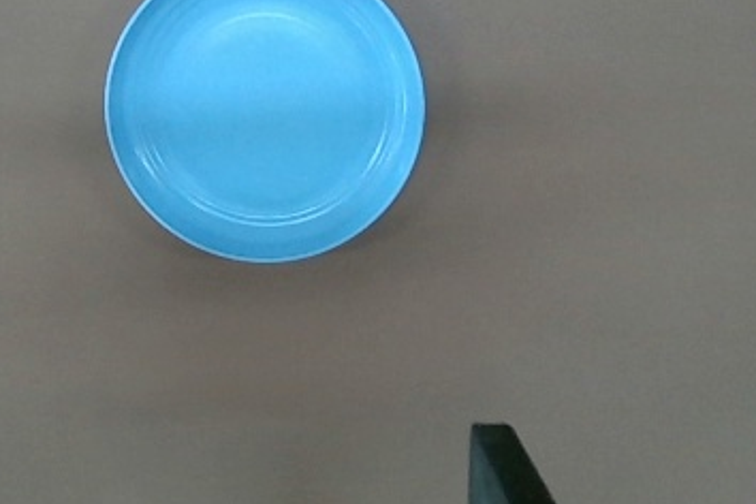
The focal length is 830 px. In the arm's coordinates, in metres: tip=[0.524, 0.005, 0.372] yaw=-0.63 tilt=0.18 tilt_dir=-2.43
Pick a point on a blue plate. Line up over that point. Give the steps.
Blue plate: pixel (265, 92)
Going straight down, the gripper lands at: (286, 75)
Offset right in the picture ≈ -0.012 m
Offset up in the picture ≈ -0.010 m
Picture right, in the arm's axes = (cos(yaw), sin(yaw)) = (cos(-0.63), sin(-0.63)) = (0.808, -0.589)
Picture up, in the arm's axes = (-sin(yaw), cos(yaw)) = (0.589, 0.808)
Move = offset right × picture right + offset up × picture up = -0.012 × (0.808, -0.589) + (-0.010) × (0.589, 0.808) = (-0.016, -0.001) m
Goal = tip + move = (0.524, 0.005) + (-0.016, -0.001) = (0.508, 0.004) m
Length of the move = √((-0.016)² + (-0.001)²) = 0.016 m
Lined up before moving (within 0.02 m)? 0.016 < 0.02, so yes
